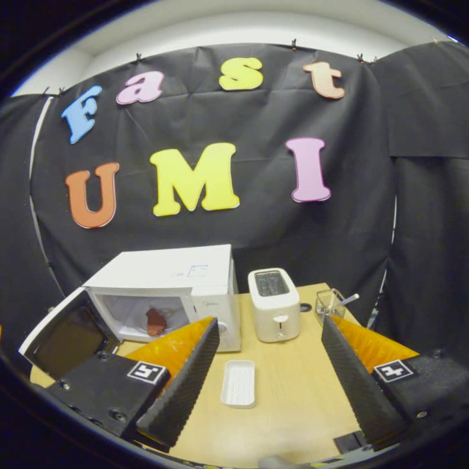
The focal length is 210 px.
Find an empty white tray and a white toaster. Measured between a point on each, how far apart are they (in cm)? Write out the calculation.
Empty white tray: pixel (238, 382), depth ≈ 39.0 cm
White toaster: pixel (273, 303), depth ≈ 51.8 cm
Difference in the image plane ≈ 21.8 cm
Depth difference = 51.8 − 39.0 = 12.8 cm
Straight-line distance = √(difference in the image plane² + depth difference²) = √(21.8² + 12.8²) = 25.3 cm
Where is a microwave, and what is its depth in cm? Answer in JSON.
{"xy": [169, 279], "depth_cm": 47.0}
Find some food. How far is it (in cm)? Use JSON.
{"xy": [156, 320], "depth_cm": 56.1}
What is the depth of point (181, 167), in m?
0.77
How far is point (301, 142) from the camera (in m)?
0.78
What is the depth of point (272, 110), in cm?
74.5
